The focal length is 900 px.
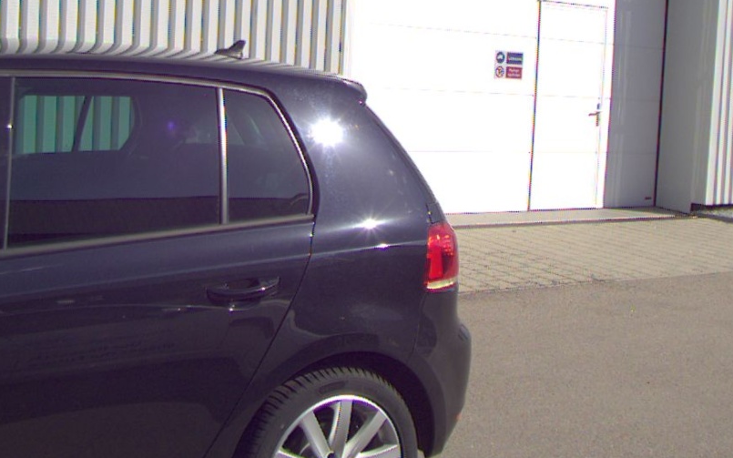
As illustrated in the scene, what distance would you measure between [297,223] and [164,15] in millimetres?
4855

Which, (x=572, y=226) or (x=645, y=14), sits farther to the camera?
(x=645, y=14)

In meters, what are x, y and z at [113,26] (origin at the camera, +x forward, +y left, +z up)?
(6.64, 1.96, 1.49)

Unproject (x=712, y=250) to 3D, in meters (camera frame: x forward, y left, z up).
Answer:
(8.63, -3.06, -0.16)

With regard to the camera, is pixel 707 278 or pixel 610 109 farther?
pixel 610 109

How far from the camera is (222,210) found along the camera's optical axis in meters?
2.40

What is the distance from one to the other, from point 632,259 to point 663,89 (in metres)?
4.25

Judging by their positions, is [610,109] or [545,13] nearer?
[545,13]

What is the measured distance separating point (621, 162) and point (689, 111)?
0.95 meters

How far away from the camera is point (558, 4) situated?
33.6ft

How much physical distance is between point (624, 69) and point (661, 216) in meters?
1.80

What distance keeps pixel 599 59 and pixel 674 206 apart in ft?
6.33

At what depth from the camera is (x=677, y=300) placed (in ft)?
21.7

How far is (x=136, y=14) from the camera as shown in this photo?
6736 mm

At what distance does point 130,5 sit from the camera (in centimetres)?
673

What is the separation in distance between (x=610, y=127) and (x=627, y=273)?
4062 millimetres

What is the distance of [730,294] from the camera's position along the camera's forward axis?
6938 millimetres

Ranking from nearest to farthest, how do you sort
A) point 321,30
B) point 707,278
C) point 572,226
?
point 707,278 → point 321,30 → point 572,226

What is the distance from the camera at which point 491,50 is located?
9.91 m

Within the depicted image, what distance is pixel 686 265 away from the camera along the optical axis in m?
7.83

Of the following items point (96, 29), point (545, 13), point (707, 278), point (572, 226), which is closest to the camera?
point (96, 29)

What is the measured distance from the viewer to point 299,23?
24.9ft

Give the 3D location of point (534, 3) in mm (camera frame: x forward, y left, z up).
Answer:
(10024, -1827, 2402)
